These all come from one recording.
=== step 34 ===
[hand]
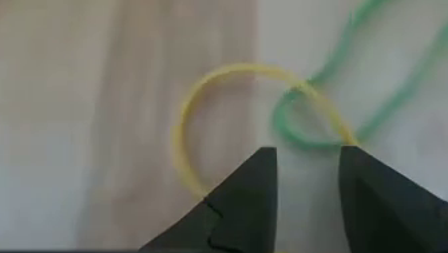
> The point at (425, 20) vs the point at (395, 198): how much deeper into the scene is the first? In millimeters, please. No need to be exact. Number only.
47
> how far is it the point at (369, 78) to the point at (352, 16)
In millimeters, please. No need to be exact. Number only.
21
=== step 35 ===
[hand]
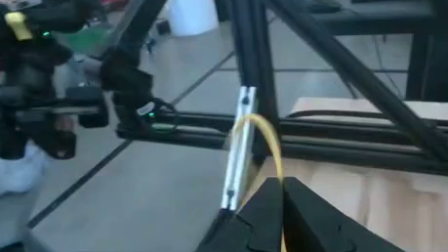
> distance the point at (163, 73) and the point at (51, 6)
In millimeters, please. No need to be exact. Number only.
2842
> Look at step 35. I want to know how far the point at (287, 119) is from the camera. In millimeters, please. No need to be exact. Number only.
480
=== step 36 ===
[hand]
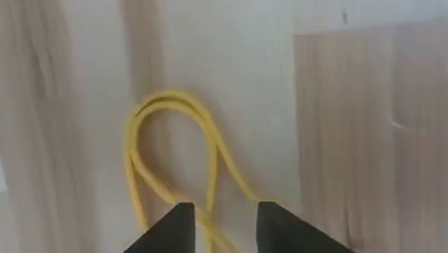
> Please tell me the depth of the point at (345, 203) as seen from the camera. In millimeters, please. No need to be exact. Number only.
118
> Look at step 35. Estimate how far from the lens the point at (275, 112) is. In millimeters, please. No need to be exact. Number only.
412
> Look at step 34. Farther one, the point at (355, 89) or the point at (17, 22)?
point at (17, 22)
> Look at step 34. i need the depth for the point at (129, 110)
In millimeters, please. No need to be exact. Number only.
129
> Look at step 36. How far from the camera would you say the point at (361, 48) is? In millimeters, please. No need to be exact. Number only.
108
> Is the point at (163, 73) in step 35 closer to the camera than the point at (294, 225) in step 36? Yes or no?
No.
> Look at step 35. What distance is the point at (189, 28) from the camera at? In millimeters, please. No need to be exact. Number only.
3903
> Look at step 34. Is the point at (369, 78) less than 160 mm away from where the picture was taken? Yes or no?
Yes.
